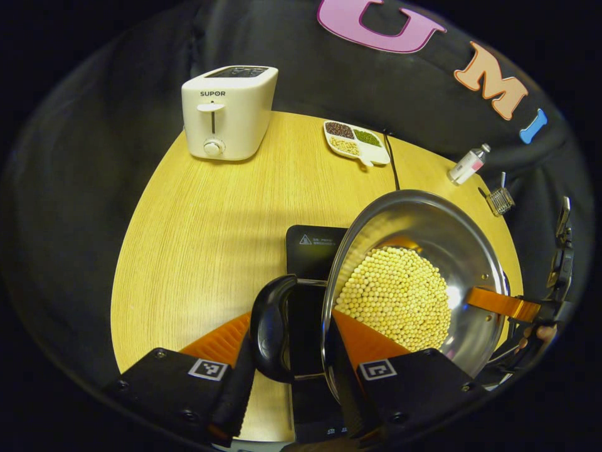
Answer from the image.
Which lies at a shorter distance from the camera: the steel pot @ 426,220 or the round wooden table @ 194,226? steel pot
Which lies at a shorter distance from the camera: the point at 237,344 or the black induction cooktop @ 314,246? point at 237,344
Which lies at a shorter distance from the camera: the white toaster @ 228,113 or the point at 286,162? white toaster @ 228,113
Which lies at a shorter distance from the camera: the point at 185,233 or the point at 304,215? point at 185,233
